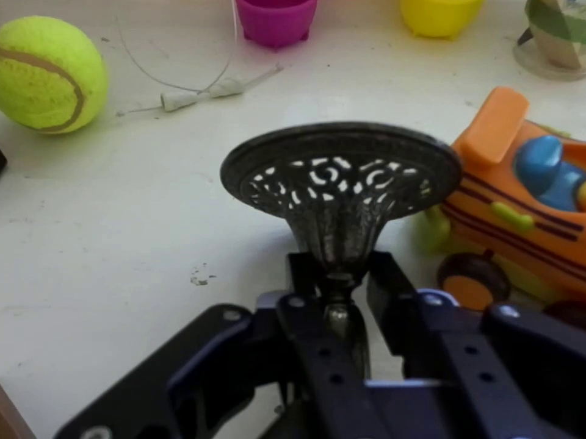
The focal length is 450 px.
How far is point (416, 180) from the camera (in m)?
0.146
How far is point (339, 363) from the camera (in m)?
0.094
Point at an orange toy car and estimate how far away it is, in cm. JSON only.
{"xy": [539, 218], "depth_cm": 17.4}
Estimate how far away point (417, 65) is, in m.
0.310
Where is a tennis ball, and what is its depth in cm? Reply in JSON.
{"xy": [45, 75], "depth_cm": 23.4}
